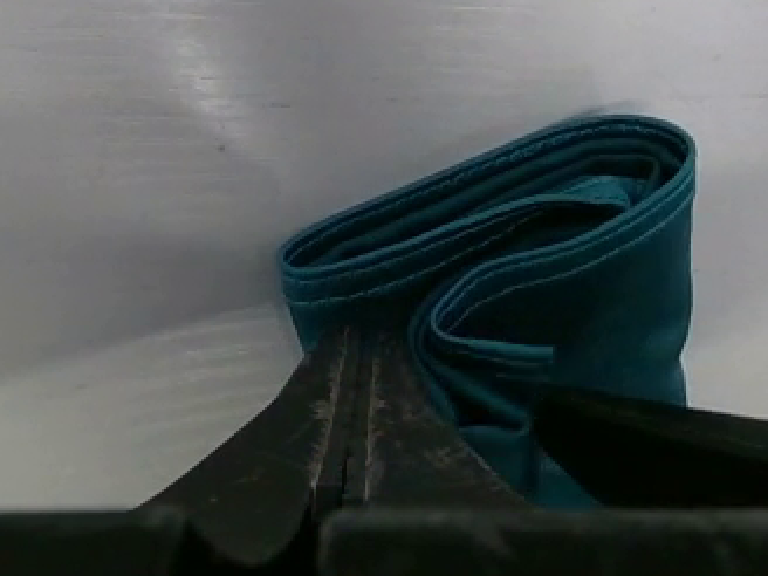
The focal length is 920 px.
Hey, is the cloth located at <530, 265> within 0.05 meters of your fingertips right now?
yes
